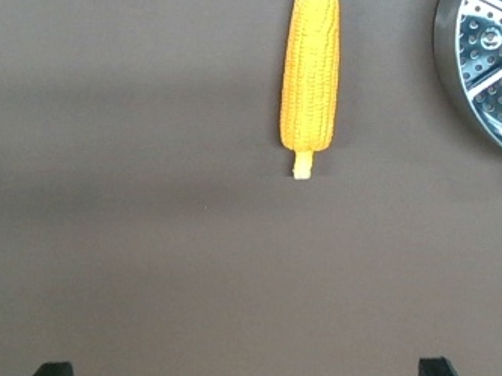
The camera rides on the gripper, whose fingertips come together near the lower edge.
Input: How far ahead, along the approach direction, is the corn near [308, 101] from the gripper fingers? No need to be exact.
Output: 38 cm
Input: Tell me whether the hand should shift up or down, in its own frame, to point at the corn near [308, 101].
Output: up
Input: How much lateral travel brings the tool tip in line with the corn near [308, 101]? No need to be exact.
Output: right by 3 cm
